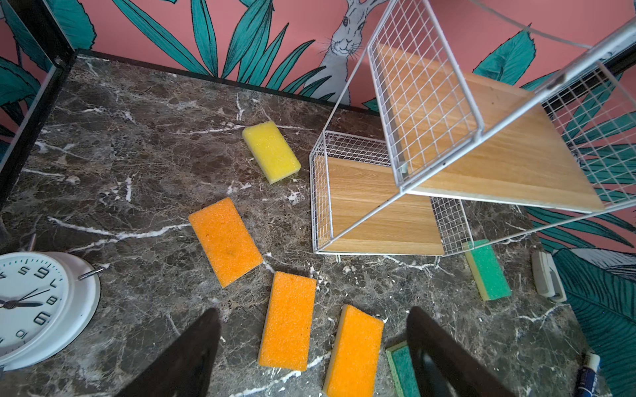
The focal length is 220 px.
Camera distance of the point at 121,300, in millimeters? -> 295 mm
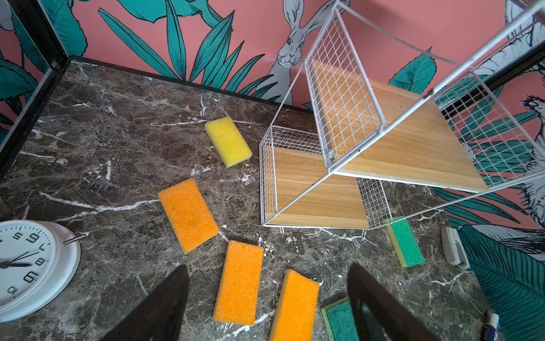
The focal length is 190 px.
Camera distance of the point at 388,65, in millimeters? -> 571 mm
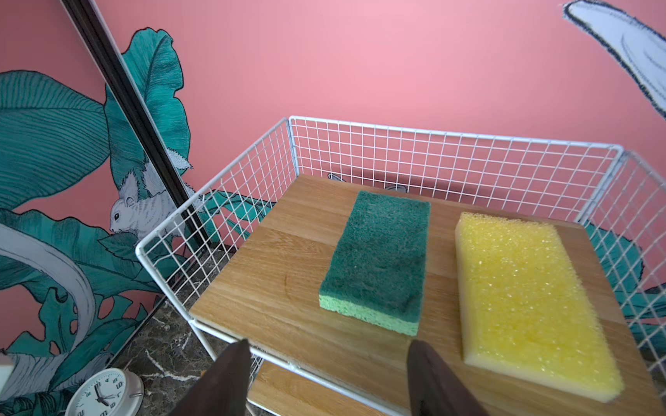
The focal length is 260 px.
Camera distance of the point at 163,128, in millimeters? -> 626 mm
